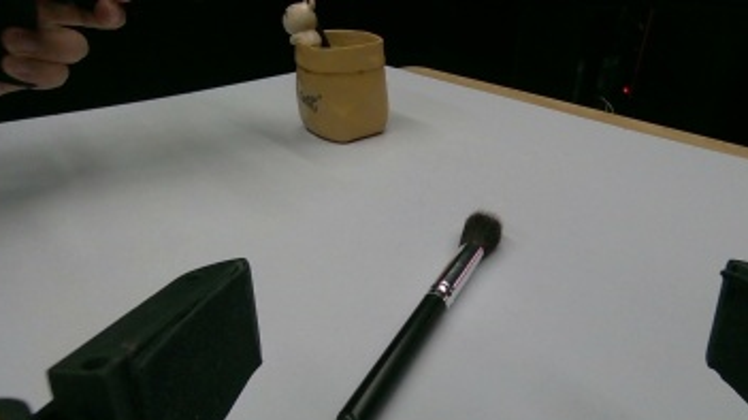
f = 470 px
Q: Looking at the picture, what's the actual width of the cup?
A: 73 mm
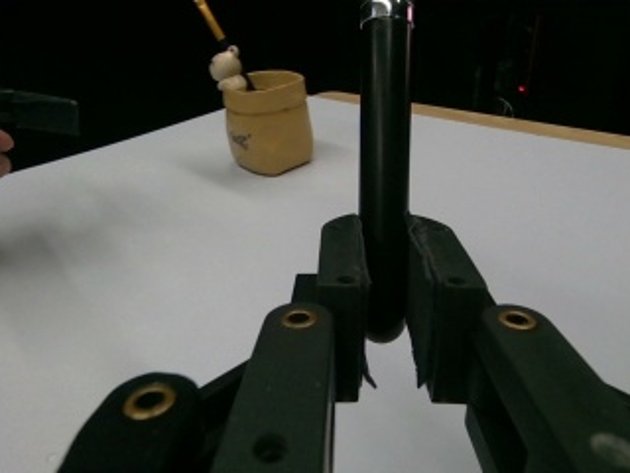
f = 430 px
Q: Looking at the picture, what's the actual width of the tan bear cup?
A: 74 mm
